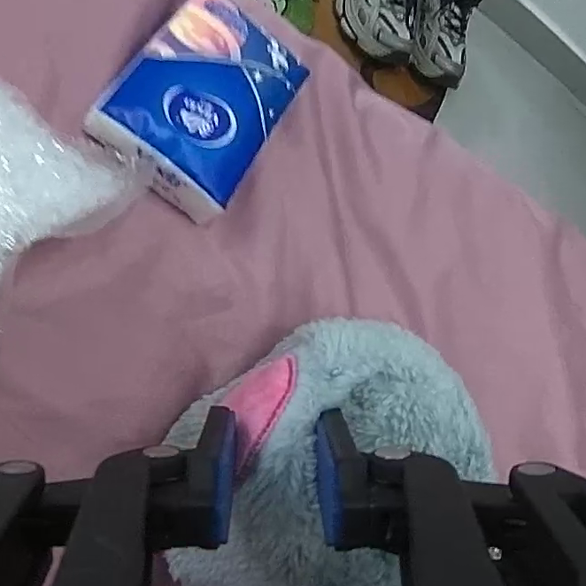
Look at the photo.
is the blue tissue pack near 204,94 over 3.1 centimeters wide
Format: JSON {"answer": true}
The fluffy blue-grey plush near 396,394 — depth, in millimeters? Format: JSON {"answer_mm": 149}
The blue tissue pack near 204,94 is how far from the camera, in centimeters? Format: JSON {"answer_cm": 19.7}
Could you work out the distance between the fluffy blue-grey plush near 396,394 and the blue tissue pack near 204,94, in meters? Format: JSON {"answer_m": 0.108}
